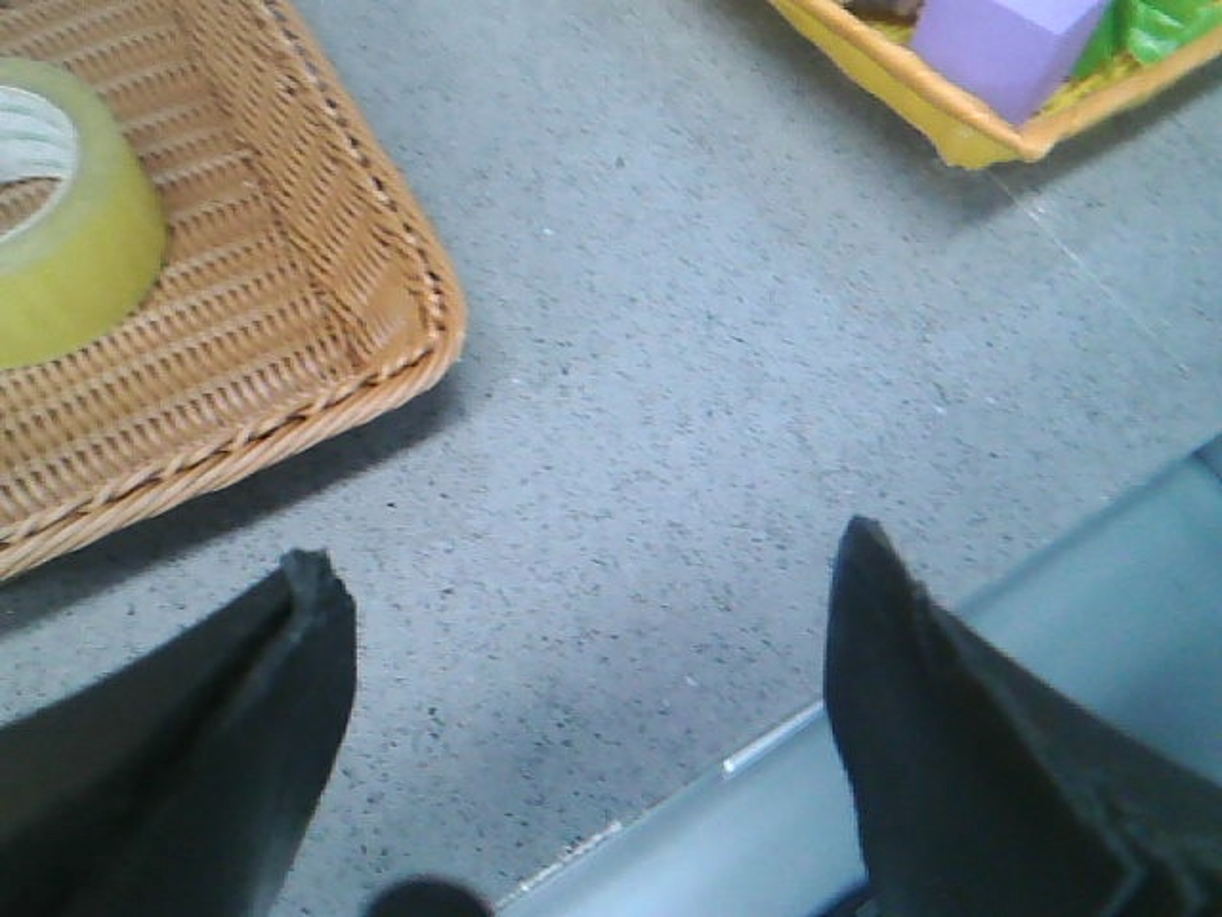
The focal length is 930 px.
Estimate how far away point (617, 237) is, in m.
0.423
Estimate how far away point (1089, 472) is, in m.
0.379
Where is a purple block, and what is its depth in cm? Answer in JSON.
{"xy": [1007, 48], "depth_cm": 40.2}
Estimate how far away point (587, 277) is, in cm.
41.1
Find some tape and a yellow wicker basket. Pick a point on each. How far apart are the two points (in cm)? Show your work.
Tape: pixel (83, 258), depth: about 33.6 cm
Yellow wicker basket: pixel (302, 310), depth: about 37.7 cm
Difference across the image: about 6.5 cm
Depth difference = 37.7 - 33.6 = 4.1 cm
Straight-line distance = sqrt(difference across the image^2 + depth difference^2) = sqrt(6.5^2 + 4.1^2) = 7.7 cm
